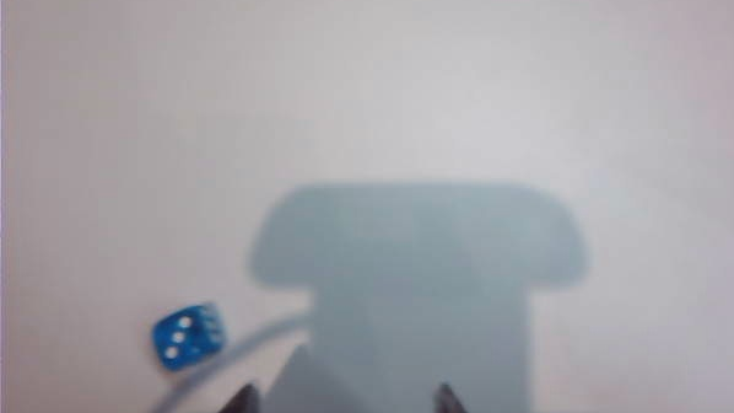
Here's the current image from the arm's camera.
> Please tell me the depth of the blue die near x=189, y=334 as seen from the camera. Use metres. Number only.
0.13
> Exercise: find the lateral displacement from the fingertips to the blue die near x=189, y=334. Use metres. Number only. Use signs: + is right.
-0.04
